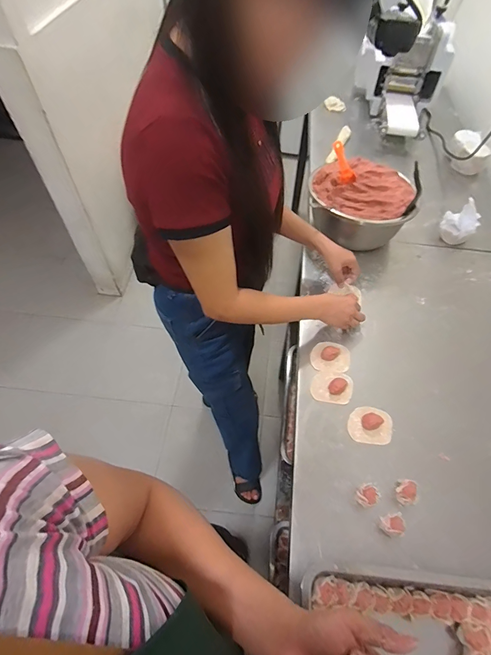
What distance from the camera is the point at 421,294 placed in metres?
0.91

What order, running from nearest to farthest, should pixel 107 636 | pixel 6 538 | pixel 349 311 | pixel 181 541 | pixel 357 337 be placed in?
pixel 6 538 < pixel 107 636 < pixel 181 541 < pixel 349 311 < pixel 357 337

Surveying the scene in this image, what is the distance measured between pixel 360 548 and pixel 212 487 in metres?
0.91

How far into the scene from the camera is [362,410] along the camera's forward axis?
0.70 m

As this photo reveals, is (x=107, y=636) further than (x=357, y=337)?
No

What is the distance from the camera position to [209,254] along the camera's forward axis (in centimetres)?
55.6

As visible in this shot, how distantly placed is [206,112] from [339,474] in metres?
0.62

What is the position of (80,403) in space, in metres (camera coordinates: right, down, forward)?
(-0.746, 0.355, 1.616)

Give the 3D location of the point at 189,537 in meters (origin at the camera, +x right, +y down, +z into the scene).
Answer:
(-0.060, 0.229, 0.371)

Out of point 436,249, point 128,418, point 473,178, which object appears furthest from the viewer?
point 128,418

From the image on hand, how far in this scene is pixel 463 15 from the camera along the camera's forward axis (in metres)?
1.85

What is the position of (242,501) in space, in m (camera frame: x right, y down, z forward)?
(-0.010, 0.687, 1.345)

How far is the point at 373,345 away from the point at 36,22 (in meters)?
1.44

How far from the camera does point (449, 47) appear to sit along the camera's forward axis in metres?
1.31

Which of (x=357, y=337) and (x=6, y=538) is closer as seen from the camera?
(x=6, y=538)

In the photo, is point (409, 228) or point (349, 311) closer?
point (349, 311)

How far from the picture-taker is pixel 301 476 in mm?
638

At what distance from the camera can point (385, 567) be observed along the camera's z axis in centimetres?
52.3

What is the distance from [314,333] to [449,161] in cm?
103.8

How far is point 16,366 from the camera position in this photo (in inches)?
75.25

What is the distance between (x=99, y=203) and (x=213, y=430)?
1.13 metres

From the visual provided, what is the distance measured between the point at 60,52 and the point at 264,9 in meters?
1.15

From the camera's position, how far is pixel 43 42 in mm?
1202
